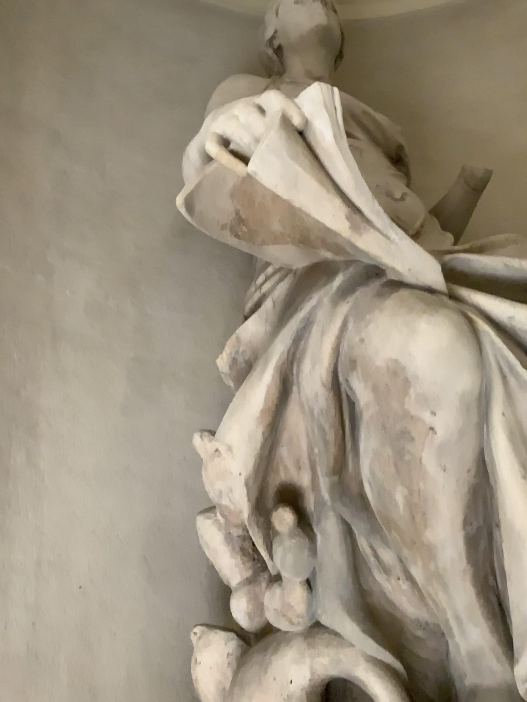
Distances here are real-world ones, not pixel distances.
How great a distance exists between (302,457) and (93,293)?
109cm

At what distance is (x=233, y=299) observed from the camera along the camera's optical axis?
8.24ft

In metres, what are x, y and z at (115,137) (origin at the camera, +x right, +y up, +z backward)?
(-0.63, 0.90, -2.50)

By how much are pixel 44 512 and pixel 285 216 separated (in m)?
1.09

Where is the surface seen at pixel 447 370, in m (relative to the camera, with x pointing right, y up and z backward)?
(0.34, -0.04, -1.09)

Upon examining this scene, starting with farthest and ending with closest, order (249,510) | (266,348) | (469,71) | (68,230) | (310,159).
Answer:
(469,71) > (68,230) > (266,348) > (249,510) > (310,159)

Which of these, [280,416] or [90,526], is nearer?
[280,416]

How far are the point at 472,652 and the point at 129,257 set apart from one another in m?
1.73

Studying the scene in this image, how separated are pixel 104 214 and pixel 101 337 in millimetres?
535

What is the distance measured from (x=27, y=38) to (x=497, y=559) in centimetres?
246

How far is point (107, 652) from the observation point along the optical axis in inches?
66.0

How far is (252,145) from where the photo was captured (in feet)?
4.05

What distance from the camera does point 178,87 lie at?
9.45 ft

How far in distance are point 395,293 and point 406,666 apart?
906 millimetres

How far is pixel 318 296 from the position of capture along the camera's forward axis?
1.34 meters

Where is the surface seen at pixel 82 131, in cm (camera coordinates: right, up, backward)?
(-73, 88, -238)

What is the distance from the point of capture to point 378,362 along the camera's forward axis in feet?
3.72

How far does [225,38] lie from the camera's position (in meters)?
3.19

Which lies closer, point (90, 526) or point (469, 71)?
point (90, 526)

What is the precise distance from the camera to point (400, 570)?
56.0 inches

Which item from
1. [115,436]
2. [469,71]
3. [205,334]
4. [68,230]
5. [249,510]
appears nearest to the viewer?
[249,510]

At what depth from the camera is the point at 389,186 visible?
201 centimetres
